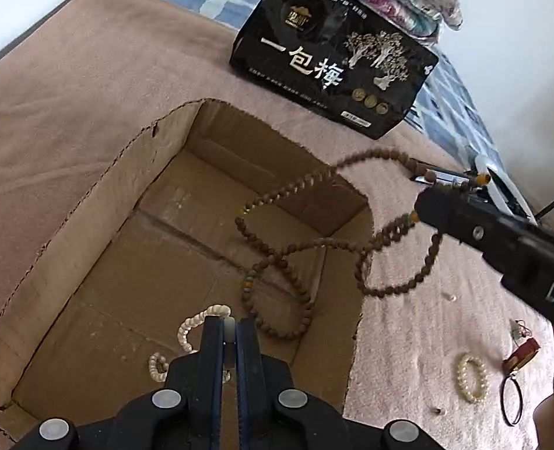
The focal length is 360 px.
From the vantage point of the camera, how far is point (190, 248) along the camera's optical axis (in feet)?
0.83

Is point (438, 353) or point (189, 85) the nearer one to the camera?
point (438, 353)

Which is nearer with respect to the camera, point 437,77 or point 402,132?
point 402,132

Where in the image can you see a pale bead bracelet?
[472,376]

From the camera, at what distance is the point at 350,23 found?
0.37m

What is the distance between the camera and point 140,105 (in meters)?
0.31

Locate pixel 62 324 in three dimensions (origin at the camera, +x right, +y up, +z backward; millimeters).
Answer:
(-126, -59, -181)

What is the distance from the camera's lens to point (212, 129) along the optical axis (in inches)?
11.13

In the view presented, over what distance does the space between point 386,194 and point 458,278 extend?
0.14m

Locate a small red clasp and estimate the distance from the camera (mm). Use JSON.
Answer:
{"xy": [524, 354], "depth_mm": 358}

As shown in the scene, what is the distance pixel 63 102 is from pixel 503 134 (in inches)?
80.94

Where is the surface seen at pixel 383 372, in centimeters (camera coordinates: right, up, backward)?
(9.6, -12.6, -28.5)

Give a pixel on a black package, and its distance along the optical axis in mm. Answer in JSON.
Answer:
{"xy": [333, 64], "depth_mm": 403}

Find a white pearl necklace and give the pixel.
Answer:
(181, 334)

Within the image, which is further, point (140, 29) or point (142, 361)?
point (140, 29)

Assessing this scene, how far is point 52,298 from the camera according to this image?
16.7 centimetres

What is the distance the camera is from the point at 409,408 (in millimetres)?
278

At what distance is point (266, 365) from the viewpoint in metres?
0.09

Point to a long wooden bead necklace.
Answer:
(284, 254)

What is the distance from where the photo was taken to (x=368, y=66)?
409 millimetres

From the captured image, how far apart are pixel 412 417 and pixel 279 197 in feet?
0.76

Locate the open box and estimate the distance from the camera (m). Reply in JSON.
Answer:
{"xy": [51, 271], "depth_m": 0.156}

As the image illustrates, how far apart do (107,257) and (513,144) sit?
2.14m
